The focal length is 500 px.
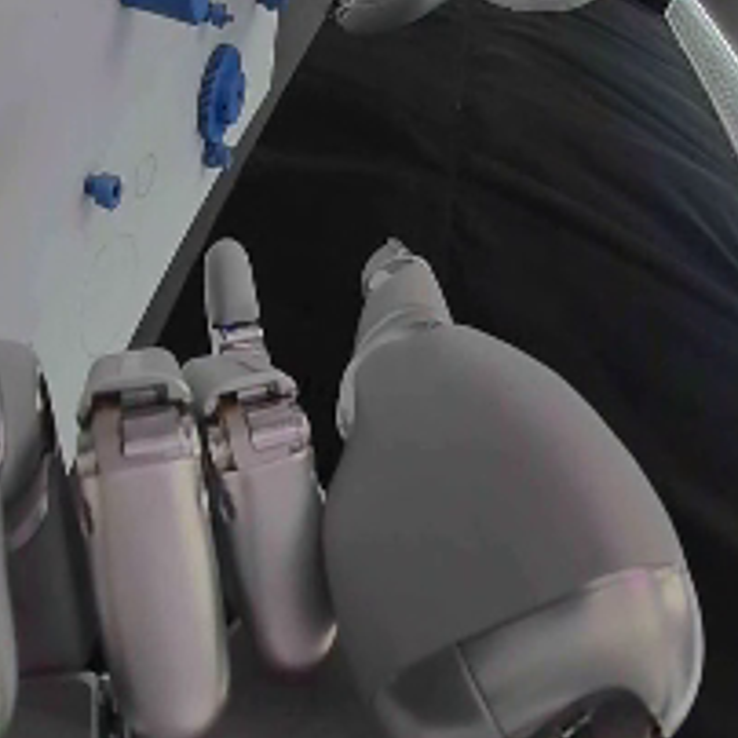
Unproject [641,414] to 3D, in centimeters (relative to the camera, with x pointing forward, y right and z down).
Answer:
(93.9, 56.2, 8.6)

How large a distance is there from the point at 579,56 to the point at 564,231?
87.7 cm

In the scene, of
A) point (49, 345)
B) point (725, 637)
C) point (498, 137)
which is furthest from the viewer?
point (498, 137)

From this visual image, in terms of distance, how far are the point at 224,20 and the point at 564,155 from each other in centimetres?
119.6

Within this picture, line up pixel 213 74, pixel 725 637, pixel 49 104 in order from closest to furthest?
pixel 49 104 → pixel 213 74 → pixel 725 637

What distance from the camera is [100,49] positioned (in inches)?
6.66

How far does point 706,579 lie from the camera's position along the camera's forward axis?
82.1 centimetres

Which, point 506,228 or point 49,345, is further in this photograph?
point 506,228

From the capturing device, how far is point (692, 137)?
5.282 feet

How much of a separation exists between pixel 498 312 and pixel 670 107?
4.641 ft

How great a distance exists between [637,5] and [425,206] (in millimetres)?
2276

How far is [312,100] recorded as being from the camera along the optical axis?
104.8 cm

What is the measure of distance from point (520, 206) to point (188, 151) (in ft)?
3.055

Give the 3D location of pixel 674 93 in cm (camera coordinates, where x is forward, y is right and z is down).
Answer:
(175.9, 133.1, -92.6)

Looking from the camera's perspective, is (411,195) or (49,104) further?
(411,195)

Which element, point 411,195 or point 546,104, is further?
point 546,104

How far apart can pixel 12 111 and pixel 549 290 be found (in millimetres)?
1011

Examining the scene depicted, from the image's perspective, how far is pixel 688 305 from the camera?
1134 mm

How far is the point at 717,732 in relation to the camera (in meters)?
0.702

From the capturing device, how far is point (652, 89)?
168.4 centimetres

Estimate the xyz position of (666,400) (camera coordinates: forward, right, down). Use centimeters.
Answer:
(97.7, 65.3, 6.7)

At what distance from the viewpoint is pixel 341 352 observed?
798 mm

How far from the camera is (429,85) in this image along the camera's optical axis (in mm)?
1197
